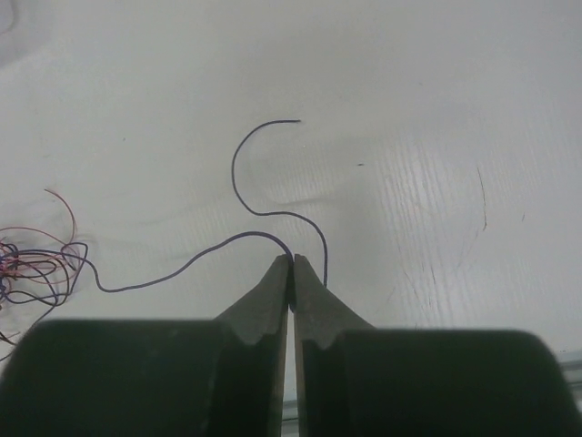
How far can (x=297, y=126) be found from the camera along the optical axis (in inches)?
11.84

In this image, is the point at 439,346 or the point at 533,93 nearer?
the point at 439,346

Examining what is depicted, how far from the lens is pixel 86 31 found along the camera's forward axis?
326mm

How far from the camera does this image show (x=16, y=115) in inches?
13.70

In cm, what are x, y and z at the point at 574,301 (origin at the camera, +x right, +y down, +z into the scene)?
(23.0, 6.8, 28.2)

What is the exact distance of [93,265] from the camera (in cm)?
35.0

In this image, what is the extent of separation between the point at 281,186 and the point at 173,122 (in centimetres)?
11.5

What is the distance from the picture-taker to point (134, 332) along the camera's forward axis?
0.032 metres

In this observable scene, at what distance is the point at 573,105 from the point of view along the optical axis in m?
0.267

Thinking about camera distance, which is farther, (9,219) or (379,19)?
(9,219)

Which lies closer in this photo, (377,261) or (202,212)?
(377,261)

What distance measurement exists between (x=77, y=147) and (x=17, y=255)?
0.135m

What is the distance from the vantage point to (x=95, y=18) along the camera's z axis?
0.323m

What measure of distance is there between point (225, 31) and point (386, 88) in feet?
0.480

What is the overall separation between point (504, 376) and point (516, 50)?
320 mm

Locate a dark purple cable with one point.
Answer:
[182, 269]

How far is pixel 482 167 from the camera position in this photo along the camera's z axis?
0.280m

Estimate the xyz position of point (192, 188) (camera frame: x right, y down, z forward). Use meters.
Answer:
(-0.091, -0.028, 0.323)
